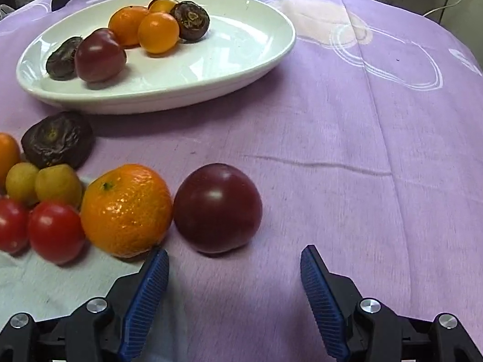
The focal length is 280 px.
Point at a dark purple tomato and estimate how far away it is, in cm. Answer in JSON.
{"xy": [217, 207], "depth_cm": 10.6}
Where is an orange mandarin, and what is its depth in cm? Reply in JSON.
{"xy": [126, 209], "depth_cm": 10.6}
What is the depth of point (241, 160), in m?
0.163
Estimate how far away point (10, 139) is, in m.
0.132
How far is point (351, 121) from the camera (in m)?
0.194
